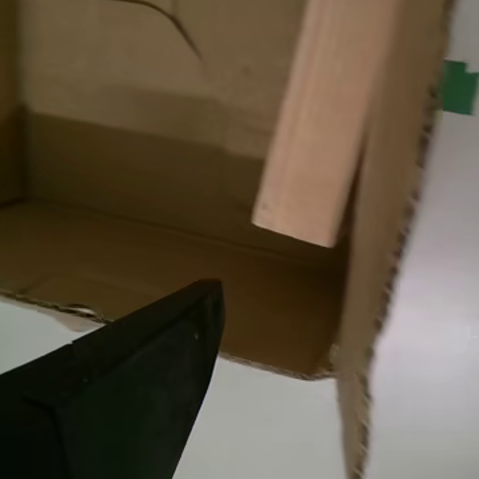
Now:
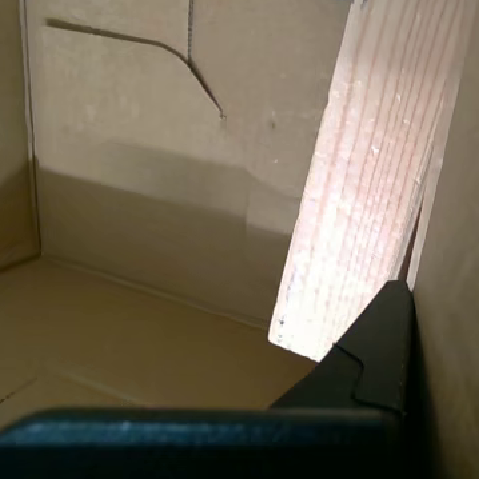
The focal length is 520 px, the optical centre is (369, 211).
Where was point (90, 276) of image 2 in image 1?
[78, 212]
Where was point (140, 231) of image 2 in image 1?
[127, 168]
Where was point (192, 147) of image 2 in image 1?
[176, 91]
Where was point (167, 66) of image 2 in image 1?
[153, 21]
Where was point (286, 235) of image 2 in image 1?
[259, 158]
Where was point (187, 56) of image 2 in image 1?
[171, 13]
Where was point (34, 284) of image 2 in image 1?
[28, 217]
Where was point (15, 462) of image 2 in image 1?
on the gripper
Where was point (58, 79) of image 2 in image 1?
[51, 34]
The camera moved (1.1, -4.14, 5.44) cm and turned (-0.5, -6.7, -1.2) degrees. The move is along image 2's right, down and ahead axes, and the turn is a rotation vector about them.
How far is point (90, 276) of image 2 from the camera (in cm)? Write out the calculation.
In image 1: (78, 212)
Lens distortion: small
Corrected for the turn = (78, 212) rotated by (0.5, 6.7, 1.2) degrees = (153, 202)
Shift in y = 202 − 276 = -74 px
Pixels from centre = 202 − 211 = -9 px
Depth = (focal length × move down − pixels from centre × move ahead) / shift = (520 × (-4.14) − (-9) × 5.44) / (-74) = (-2152.8 − (-48.96)) / (-74) = -2103.84 / (-74) = 28.4 cm
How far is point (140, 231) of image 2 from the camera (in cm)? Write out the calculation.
In image 1: (127, 168)
Lens distortion: small
Corrected for the turn = (127, 168) rotated by (0.5, 6.7, 1.2) degrees = (198, 161)
Shift in y = 161 − 231 = -70 px
Pixels from centre = 161 − 211 = -50 px
Depth = (focal length × move down − pixels from centre × move ahead) / shift = (520 × (-4.14) − (-50) × 5.44) / (-70) = (-2152.8 − (-272)) / (-70) = -1880.8 / (-70) = 26.9 cm
